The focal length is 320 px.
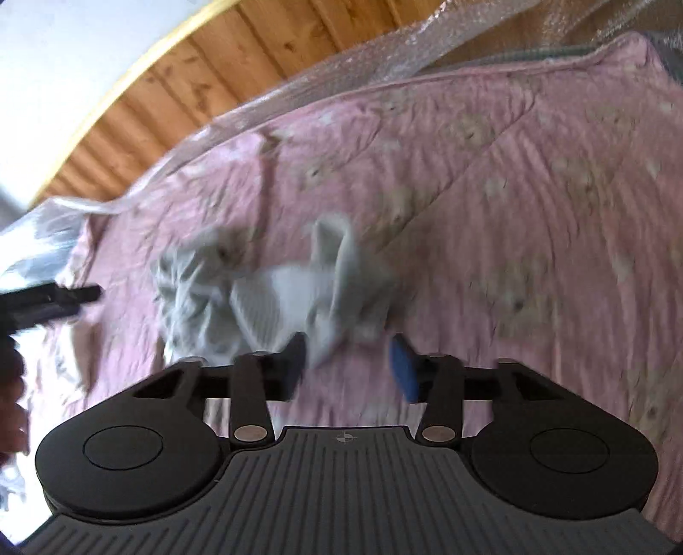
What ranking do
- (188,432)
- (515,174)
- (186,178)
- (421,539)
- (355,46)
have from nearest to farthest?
(421,539) < (188,432) < (515,174) < (355,46) < (186,178)

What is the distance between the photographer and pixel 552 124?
0.847 ft

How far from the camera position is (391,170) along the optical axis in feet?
1.02

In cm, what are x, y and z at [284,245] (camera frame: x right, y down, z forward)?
(-6.4, -3.2, 31.4)

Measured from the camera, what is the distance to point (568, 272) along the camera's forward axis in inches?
7.51

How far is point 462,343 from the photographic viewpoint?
200 millimetres

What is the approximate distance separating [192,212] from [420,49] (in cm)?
39.0

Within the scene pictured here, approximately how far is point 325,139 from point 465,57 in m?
0.21

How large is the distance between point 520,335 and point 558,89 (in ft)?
1.00

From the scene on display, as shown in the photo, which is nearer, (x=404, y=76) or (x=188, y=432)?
(x=188, y=432)

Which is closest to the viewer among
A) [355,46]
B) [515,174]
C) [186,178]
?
[515,174]

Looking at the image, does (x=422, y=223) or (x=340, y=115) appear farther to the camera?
(x=340, y=115)

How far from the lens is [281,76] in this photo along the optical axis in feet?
1.16

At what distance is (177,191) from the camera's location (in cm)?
49.3

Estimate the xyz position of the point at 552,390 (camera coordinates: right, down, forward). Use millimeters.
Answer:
(54, 30, 68)

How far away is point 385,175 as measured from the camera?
12.19 inches

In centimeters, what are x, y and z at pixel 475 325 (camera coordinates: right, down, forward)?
(8.6, 3.3, 20.2)

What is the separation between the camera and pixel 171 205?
0.48 m

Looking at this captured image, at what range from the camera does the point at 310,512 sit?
40mm

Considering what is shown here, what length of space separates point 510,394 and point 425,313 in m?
0.15

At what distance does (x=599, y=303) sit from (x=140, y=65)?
0.60 meters

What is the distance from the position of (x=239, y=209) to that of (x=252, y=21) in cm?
24.7

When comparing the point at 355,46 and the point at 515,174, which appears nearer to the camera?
the point at 515,174
